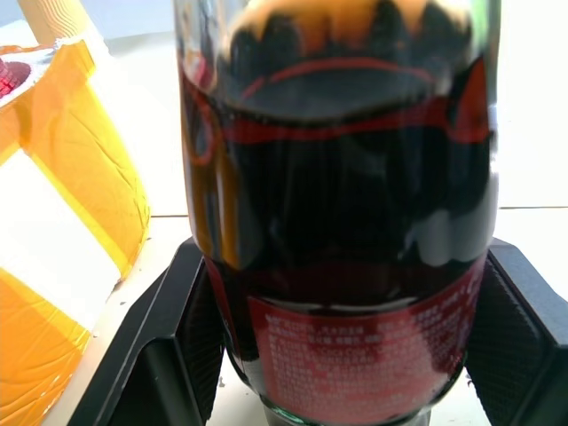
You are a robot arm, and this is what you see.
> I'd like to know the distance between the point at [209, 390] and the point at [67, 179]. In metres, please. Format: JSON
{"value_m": 0.111}
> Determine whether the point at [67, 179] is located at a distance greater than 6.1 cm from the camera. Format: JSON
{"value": true}
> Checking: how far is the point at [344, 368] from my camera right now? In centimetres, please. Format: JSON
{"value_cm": 5.5}
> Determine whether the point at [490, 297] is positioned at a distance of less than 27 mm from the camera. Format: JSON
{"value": false}
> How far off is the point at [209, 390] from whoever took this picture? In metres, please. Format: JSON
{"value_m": 0.069}
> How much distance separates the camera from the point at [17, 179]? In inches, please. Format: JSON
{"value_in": 4.6}
